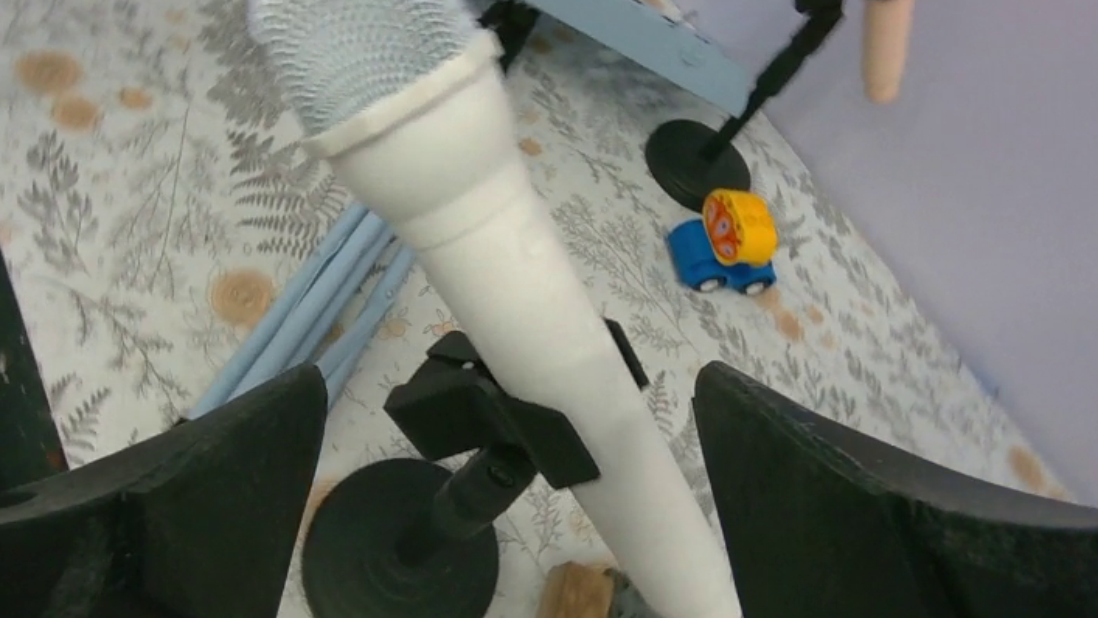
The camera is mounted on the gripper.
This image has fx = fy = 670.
For a person standing opposite the camera and facing it, which side of the yellow toy block at (736, 218) is the white microphone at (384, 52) on from their point of view, right or left? right
A person stands opposite the camera, facing it. Is 'reach left from the yellow toy block at (736, 218)' the right advice for getting the white microphone? no
